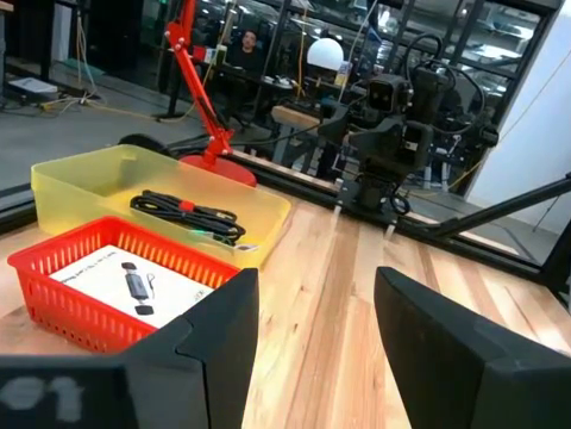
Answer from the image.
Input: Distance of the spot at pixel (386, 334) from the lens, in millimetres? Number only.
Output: 95
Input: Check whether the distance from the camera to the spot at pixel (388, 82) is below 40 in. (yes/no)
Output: yes
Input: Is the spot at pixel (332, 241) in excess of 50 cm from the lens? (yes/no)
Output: yes
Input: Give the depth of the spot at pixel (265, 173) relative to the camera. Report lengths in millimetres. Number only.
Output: 816
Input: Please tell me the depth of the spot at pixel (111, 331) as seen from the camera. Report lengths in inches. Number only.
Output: 10.5
